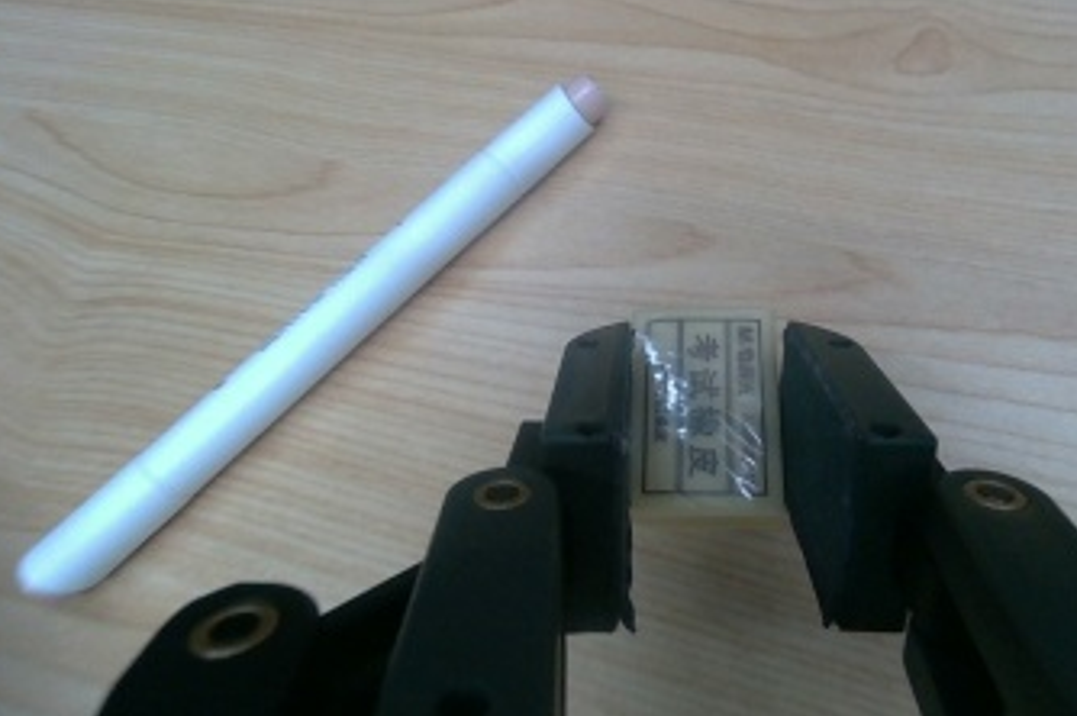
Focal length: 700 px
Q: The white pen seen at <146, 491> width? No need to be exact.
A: 12 millimeters
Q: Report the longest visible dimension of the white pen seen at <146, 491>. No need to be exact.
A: 146 millimeters
